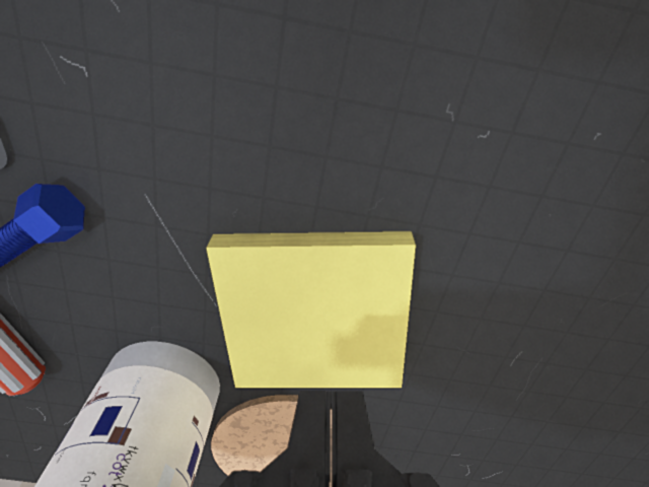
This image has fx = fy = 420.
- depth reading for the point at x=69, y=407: 23 cm
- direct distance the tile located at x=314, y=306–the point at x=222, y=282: 4 cm
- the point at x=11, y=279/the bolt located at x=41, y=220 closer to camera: The bolt located at x=41, y=220
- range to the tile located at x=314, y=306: 17 cm
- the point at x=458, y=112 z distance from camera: 14 cm
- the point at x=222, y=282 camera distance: 17 cm
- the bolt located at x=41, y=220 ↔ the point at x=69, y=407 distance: 13 cm
